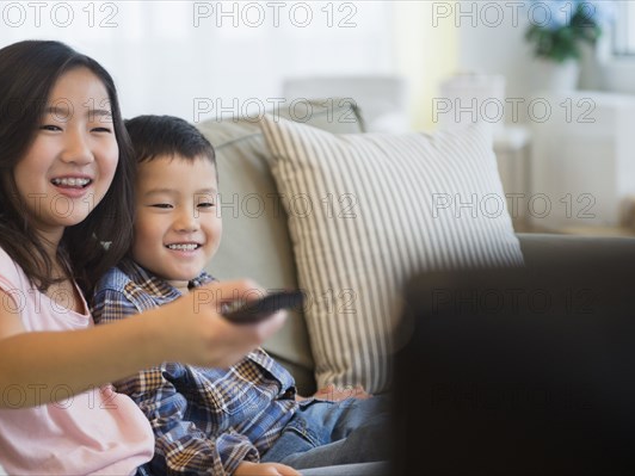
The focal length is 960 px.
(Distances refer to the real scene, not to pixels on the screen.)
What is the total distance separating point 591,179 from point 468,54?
3.65 feet

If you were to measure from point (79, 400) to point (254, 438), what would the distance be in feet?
0.86

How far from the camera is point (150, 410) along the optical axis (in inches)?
46.4

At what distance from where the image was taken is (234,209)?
66.0 inches

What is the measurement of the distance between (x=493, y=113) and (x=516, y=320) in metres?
3.43

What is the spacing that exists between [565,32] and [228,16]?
4.94 feet

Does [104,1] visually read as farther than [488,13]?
No

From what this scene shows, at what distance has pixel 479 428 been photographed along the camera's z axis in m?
0.62

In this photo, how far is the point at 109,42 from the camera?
152 inches

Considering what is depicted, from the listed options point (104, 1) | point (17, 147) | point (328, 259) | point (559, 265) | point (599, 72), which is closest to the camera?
point (559, 265)

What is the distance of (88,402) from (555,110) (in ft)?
11.2

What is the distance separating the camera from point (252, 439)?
1286 mm

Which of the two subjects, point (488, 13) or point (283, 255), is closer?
point (283, 255)

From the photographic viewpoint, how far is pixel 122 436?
3.70ft

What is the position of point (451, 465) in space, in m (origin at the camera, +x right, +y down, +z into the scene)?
(0.09, 0.15, 0.62)

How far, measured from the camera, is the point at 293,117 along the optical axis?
187 centimetres

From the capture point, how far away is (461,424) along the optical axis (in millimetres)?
615

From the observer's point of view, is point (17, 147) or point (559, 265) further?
point (17, 147)

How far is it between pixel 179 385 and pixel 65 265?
8.5 inches

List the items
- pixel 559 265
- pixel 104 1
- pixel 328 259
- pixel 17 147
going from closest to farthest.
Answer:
pixel 559 265, pixel 17 147, pixel 328 259, pixel 104 1

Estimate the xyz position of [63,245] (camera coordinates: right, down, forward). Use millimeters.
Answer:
(-335, 9, 1271)

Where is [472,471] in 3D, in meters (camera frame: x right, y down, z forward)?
(0.10, 0.15, 0.62)

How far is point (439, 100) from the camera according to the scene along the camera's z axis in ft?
13.6
